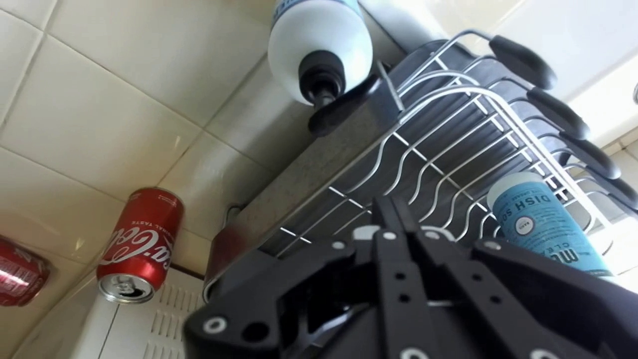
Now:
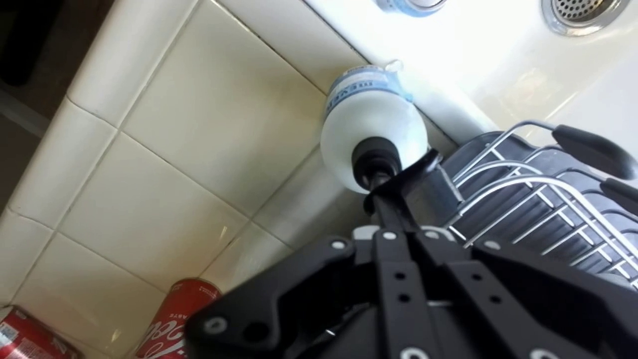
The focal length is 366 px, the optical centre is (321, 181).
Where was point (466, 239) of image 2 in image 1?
[409, 145]
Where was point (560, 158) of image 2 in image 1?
[497, 67]
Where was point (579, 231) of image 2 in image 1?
[507, 135]
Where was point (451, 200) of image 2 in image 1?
[394, 110]
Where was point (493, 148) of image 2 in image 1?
[437, 57]
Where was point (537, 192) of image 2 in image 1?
[474, 100]
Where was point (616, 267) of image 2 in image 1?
[534, 166]
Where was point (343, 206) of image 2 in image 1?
[295, 115]
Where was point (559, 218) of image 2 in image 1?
[491, 124]
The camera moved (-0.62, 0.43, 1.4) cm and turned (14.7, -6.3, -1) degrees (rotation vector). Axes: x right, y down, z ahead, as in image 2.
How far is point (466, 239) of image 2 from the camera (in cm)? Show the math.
Same point in image 1: (409, 145)
Lens distortion: small
With the camera's turn undone = (409, 145) rotated by (-14.7, 6.3, 1) degrees = (454, 242)
Disparity in x = 454 − 466 = -12 px
Pixels from centre = 454 − 321 = 133 px
Depth = (focal length × move right − pixels from centre × move ahead) / disparity = (366 × (-0.62) − 133 × 1.4) / (-12) = (-226.92 − 186.2) / (-12) = -413.12 / (-12) = 34.4 cm
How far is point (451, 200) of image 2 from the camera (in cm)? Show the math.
Same point in image 1: (394, 110)
Lens distortion: small
With the camera's turn undone = (394, 110) rotated by (-14.7, 6.3, 1) degrees = (436, 206)
Disparity in x = 436 − 451 = -15 px
Pixels from centre = 436 − 321 = 115 px
Depth = (focal length × move right − pixels from centre × move ahead) / disparity = (366 × (-0.62) − 115 × 1.4) / (-15) = (-226.92 − 161) / (-15) = -387.92 / (-15) = 25.9 cm
